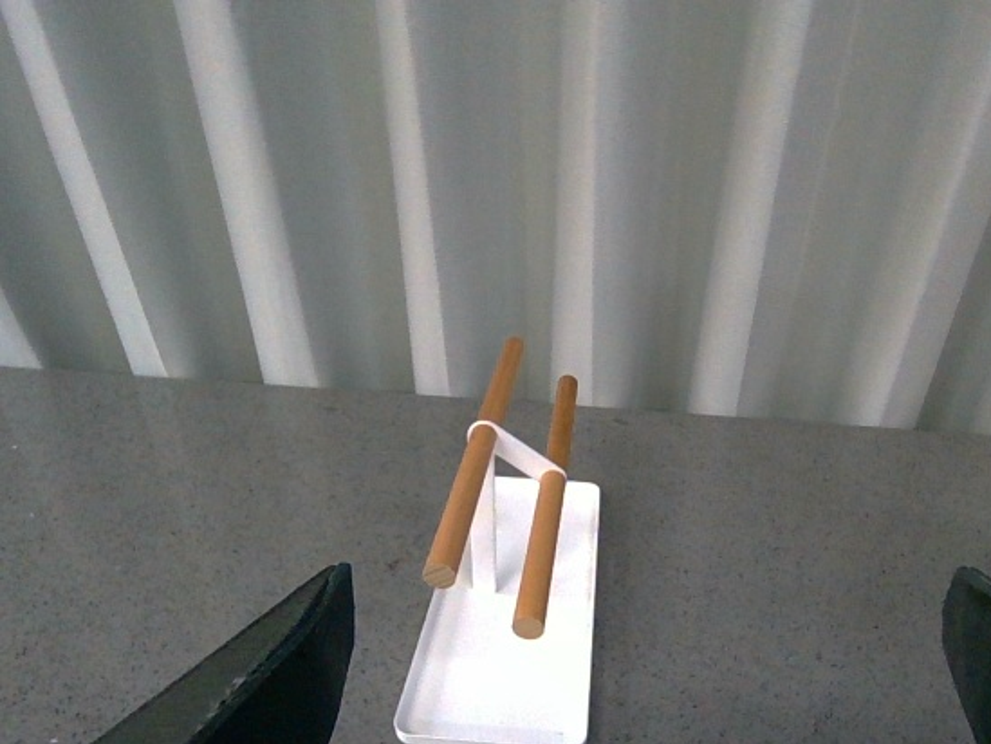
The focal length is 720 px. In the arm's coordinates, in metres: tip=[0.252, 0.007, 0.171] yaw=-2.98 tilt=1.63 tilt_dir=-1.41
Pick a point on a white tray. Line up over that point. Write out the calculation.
White tray: pixel (497, 694)
Going straight down, the gripper lands: below the picture
Gap right in the picture ≈ -0.048 m
Gap up in the picture ≈ 0.227 m
Picture right, in the arm's axes = (cos(yaw), sin(yaw)) = (cos(-2.98), sin(-2.98)) = (-0.987, -0.161)
Picture up, in the arm's axes = (-sin(yaw), cos(yaw)) = (0.161, -0.987)
Move = gap right * picture right + gap up * picture up = -0.048 * (-0.987, -0.161) + 0.227 * (0.161, -0.987) = (0.084, -0.216) m
New position = tip + move = (0.252, 0.007) + (0.084, -0.216) = (0.336, -0.209) m
Length of the move = sqrt(0.084^2 + (-0.216)^2) = 0.232 m
Lined up already (within 0.02 m)? 0.232 >= 0.02, so no
